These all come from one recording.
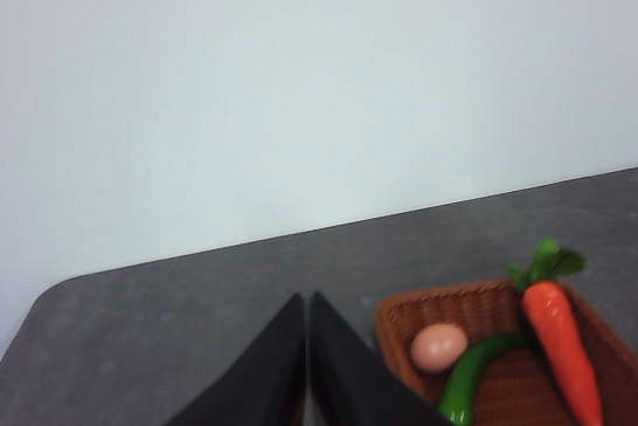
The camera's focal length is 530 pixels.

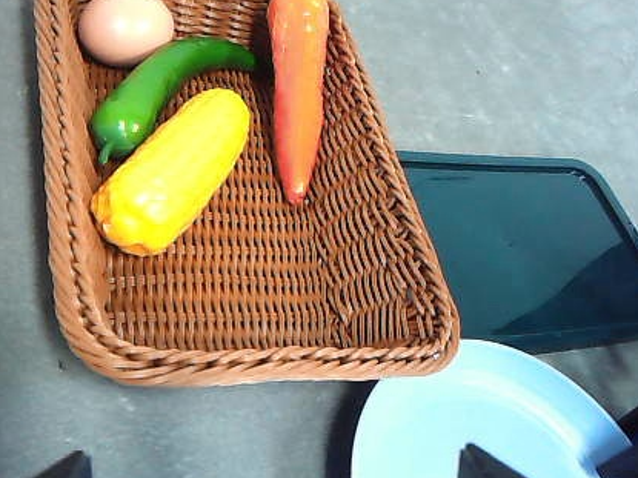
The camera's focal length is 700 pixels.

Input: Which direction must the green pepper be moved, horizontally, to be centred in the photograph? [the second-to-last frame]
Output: left
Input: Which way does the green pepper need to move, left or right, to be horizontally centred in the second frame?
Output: right
